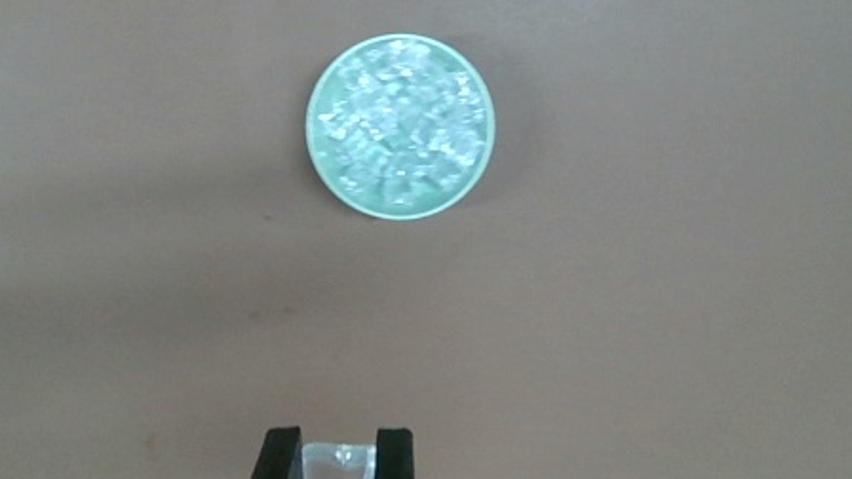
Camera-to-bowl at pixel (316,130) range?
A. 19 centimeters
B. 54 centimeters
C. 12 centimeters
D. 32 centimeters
B

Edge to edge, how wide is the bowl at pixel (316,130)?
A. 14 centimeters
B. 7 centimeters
A

